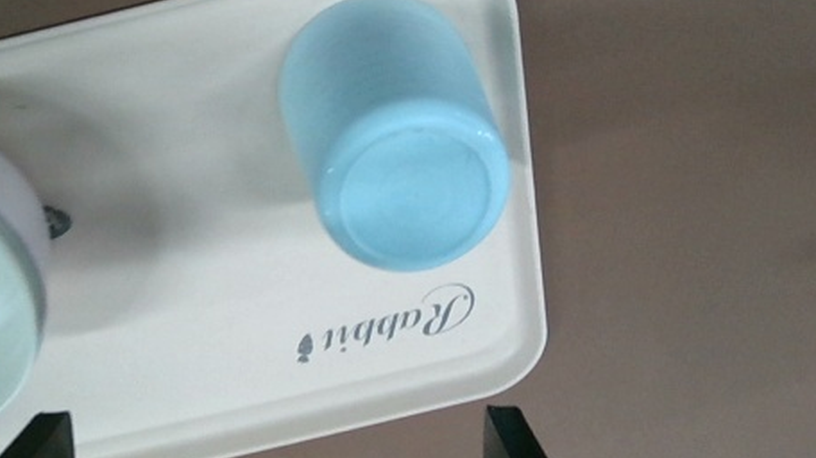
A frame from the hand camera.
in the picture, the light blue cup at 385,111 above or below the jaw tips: above
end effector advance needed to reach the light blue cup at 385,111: 3.2 centimetres
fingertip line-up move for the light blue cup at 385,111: right: 2.7 centimetres, up: 7.3 centimetres
